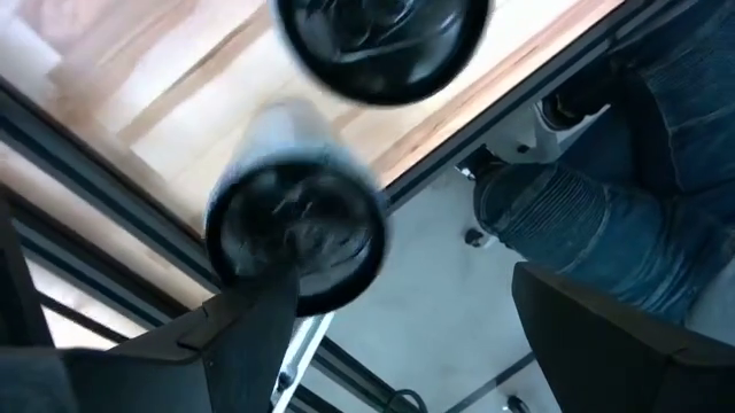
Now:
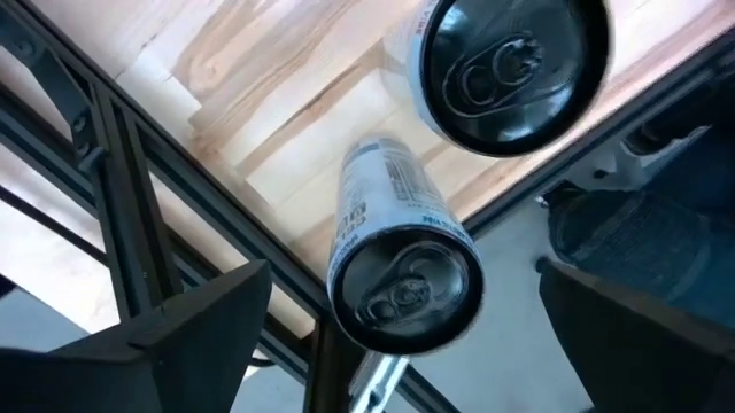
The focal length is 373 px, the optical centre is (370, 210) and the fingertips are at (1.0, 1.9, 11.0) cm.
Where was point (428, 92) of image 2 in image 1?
[291, 26]
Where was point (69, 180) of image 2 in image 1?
out of view
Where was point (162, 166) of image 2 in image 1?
[11, 131]
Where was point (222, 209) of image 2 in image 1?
[100, 182]
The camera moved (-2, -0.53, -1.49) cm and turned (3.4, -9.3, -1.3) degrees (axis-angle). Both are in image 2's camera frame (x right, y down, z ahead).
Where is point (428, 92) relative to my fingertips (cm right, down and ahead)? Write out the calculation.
Match in image 1: (291, 26)
Lens distortion: small
Without the rotation = (291, 26) rotated by (-3.4, 9.3, 1.3) degrees = (358, 55)
Shift in x = 358 - 428 = -70 px
Pixels from centre = 358 - 370 = -12 px
Depth = (focal length * move right - pixels from centre * move ahead) / shift = (373 * (-2) - (-12) * (-1.49)) / (-70) = (-746 - 17.88) / (-70) = -763.88 / (-70) = 10.9 cm
Right of the camera = (x - centre x) * depth / focal length = (428 - 370) * 10.9 / 373 = 1.7 cm
Down from the camera = (y - centre y) * depth / focal length = (92 - 210) * 10.9 / 373 = -3.4 cm
From the fingertips = (right, down, depth) - fingertips = (1.7, -3.4, 10.9) - (1.0, 1.9, 11.0) = (0.7, -5.3, -0.1) cm
If I closed now, would that point be between the fingertips? no
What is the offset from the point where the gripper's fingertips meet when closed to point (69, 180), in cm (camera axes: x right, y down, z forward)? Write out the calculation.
Match in image 1: out of view, so can't triangulate
Depth ≈ 25.1 cm
Right of the camera ≈ -20.6 cm
Down from the camera ≈ -2.0 cm
From the fingertips = (right, down, depth) - fingertips = (-20.6, -2.0, 25.1) - (1.0, 1.9, 11.0) = (-21.6, -3.9, 14.1) cm
If I closed now, would that point be between the fingertips? no
